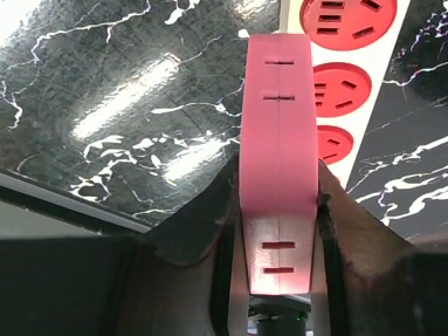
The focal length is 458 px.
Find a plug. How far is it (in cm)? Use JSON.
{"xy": [279, 133], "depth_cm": 10.5}
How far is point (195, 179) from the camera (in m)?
0.321
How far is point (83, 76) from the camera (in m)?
0.234
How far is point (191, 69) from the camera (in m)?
0.235
